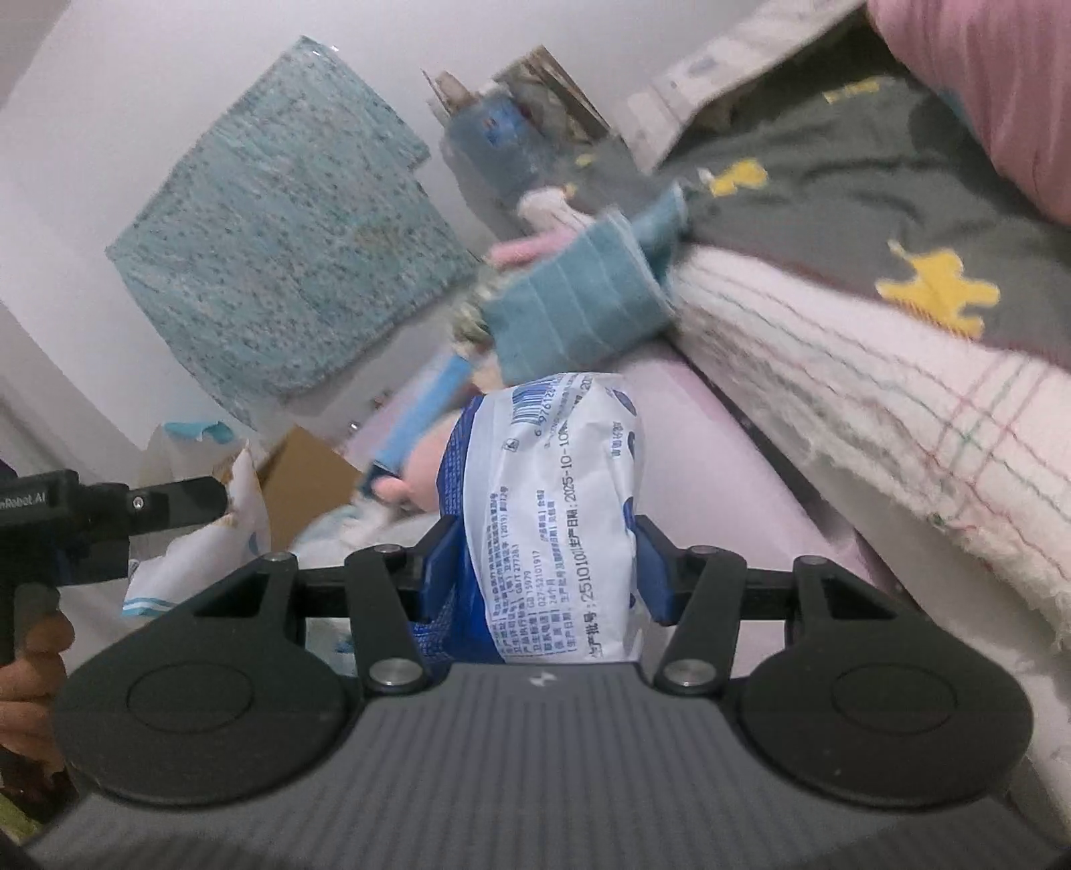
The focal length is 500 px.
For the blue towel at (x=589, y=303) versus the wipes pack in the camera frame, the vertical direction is up.
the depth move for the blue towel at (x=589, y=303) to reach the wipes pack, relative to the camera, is closer
